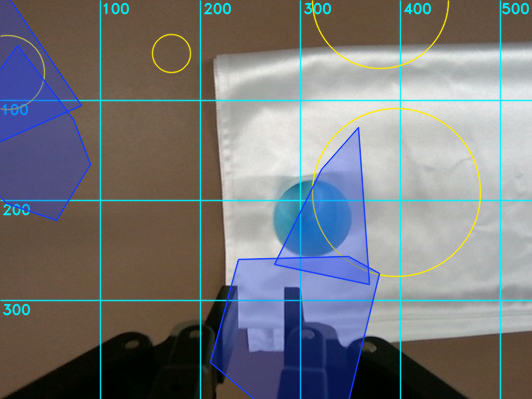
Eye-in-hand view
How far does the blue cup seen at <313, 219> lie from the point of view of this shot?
0.413 m
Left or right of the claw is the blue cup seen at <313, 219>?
right
